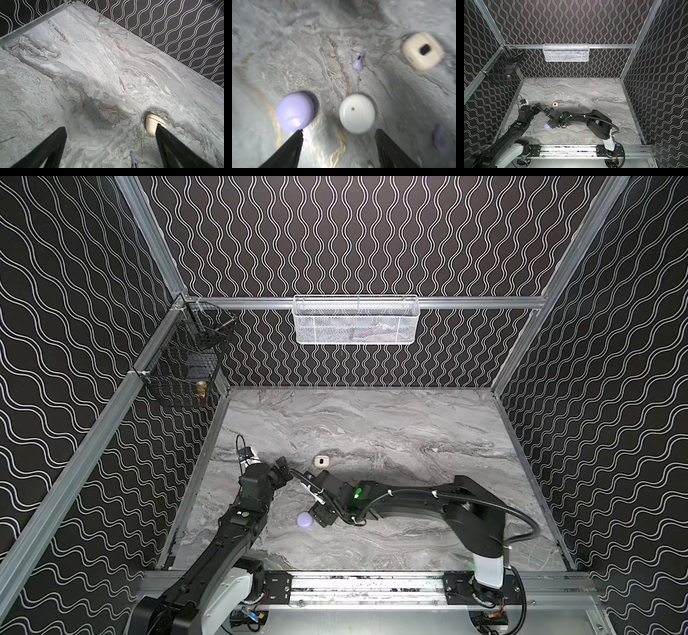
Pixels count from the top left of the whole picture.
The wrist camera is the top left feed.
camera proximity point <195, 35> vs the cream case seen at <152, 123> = cream case seen at <152, 123>
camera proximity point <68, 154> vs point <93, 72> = point <68, 154>
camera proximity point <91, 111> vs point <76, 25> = point <91, 111>
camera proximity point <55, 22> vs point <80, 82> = point <80, 82>
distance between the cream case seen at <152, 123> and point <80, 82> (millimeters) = 200
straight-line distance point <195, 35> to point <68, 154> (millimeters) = 619
